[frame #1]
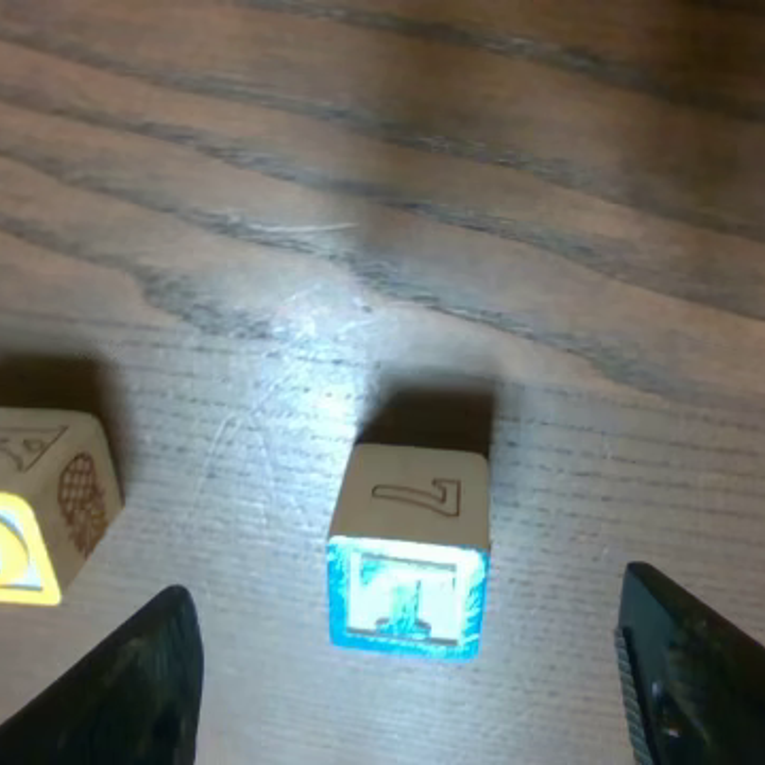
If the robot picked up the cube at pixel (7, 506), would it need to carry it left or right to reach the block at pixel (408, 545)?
right

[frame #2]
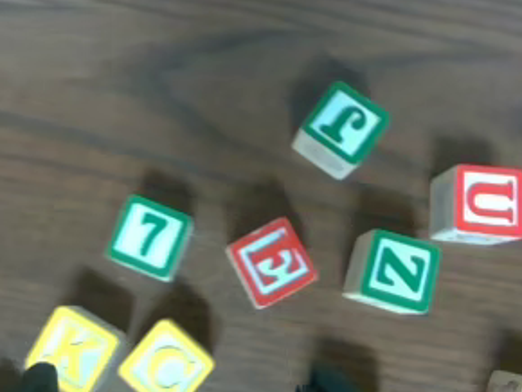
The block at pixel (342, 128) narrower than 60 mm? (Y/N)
Y

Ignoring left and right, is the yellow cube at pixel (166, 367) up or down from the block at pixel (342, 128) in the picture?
down

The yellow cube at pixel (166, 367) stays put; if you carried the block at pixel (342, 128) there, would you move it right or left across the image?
left

